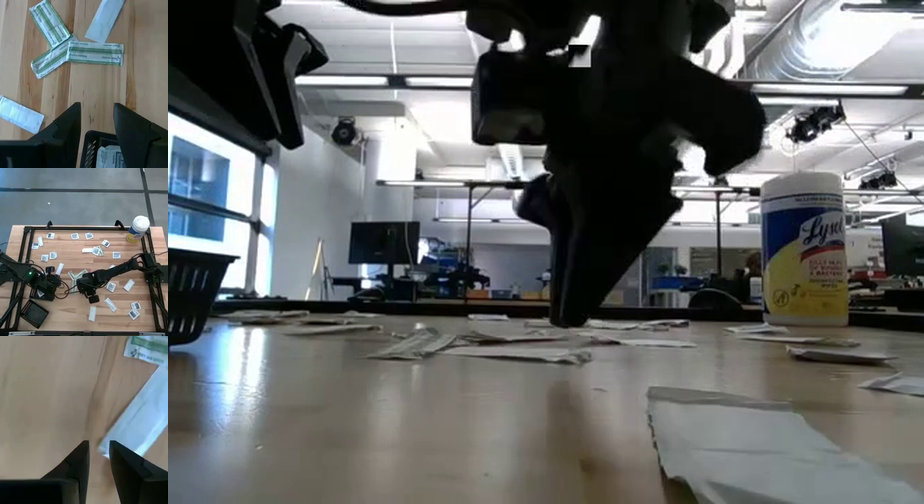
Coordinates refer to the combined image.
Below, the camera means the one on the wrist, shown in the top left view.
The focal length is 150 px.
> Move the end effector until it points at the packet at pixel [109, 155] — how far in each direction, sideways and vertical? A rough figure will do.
Go 2 cm right and 11 cm down.
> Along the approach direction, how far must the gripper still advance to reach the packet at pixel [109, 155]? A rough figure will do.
7 cm in the pointing direction.
